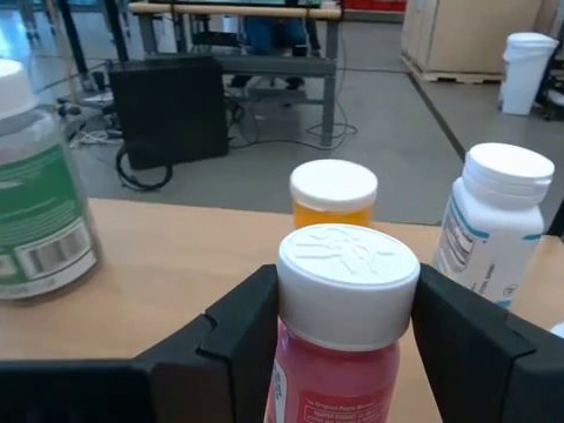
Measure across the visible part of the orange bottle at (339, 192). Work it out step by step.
True span ≈ 4.4 cm
Edges: (290, 194), (376, 192)
Span in pixels = √((376 - 290)² + (194 - 192)²) = 86 px
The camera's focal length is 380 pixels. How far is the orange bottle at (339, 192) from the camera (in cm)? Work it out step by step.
Depth = focal length × true span / span in pixels = 380 × 4.4 / 86 = 19.4 cm
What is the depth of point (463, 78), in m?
4.181
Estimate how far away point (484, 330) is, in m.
0.067
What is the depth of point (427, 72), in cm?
421.9
